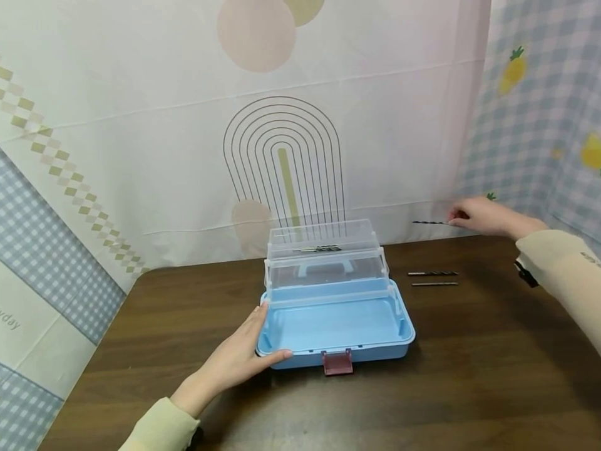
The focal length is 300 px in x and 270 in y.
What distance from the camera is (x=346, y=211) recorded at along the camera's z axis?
726 mm

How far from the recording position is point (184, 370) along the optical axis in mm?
564

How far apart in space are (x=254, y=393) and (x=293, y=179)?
0.466m

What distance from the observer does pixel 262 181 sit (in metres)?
0.670

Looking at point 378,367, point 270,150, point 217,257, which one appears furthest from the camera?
point 217,257

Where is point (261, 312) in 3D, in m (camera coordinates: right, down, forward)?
(-0.070, 0.174, 0.542)

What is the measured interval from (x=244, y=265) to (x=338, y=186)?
0.335m

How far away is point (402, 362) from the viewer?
20.42 inches

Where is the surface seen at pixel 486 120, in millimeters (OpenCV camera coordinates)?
(370, -233, 585)

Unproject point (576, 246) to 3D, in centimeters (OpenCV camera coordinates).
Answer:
(33.9, 2.9, 35.7)

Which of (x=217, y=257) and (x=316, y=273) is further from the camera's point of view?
(x=217, y=257)

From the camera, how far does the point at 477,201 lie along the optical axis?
498mm

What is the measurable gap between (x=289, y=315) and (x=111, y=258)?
0.465m

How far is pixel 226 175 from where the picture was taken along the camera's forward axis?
2.152ft

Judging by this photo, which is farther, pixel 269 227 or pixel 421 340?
pixel 269 227

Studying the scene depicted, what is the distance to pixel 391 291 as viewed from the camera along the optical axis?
0.556 meters

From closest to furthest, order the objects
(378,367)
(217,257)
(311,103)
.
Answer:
(378,367)
(311,103)
(217,257)

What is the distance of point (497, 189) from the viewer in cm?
67.7

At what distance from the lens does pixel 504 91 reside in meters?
0.548

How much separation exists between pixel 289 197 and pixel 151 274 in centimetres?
44.4

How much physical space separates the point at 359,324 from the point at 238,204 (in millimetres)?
395

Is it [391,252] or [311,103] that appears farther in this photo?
[391,252]

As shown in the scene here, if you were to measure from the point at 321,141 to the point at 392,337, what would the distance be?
1.481 feet
